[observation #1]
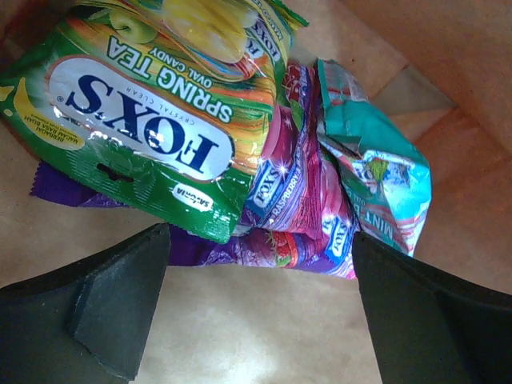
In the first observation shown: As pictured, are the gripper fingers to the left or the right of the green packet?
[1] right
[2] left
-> [1] right
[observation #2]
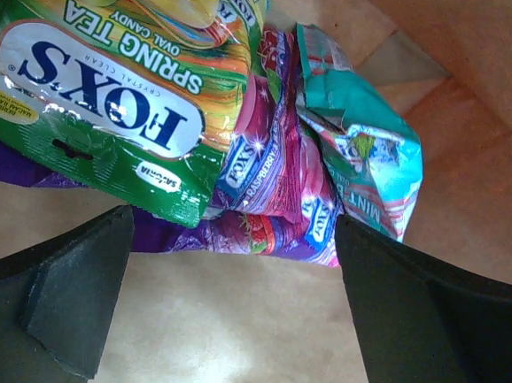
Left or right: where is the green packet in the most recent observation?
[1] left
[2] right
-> [1] left
